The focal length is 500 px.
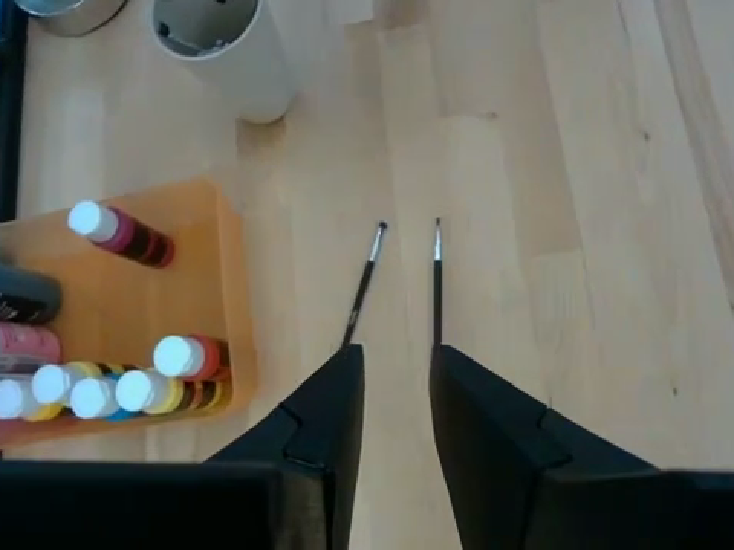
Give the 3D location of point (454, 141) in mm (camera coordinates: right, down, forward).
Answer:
(75, -114, 428)

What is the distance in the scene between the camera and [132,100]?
490mm

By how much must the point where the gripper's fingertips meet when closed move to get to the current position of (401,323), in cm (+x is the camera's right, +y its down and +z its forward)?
(2.1, 1.9, 29.3)

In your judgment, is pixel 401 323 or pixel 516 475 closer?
pixel 516 475

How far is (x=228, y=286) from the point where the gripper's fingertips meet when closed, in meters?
0.28

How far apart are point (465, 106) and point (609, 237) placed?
0.16 meters

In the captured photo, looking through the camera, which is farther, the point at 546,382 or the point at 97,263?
the point at 97,263

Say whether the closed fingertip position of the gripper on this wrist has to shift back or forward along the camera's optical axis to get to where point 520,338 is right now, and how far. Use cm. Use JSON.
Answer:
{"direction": "forward", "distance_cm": 27.7}

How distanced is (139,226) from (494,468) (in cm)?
38.9

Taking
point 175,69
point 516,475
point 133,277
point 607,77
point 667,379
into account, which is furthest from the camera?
point 175,69

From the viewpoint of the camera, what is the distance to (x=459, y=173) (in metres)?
0.42

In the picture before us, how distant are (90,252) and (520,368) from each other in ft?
1.31

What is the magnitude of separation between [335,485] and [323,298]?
0.36 meters

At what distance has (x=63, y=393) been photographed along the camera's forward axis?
1.079 ft

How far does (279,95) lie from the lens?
0.43m

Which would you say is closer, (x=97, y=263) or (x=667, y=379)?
(x=667, y=379)

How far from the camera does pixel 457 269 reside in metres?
0.41

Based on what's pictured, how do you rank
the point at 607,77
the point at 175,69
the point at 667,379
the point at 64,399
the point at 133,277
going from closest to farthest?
the point at 64,399 < the point at 667,379 < the point at 607,77 < the point at 133,277 < the point at 175,69

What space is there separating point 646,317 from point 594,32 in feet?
0.80

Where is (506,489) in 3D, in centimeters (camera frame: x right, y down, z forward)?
(1.9, 2.9, 6.6)

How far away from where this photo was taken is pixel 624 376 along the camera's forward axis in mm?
370

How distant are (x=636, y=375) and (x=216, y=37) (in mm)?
418

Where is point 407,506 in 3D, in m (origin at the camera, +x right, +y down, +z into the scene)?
(0.030, 0.176, 0.374)

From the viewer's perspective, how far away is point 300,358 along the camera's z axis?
410 millimetres

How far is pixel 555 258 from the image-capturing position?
395 mm

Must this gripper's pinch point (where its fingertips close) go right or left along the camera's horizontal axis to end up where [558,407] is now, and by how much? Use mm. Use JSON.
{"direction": "right", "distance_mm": 137}

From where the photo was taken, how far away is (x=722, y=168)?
390mm
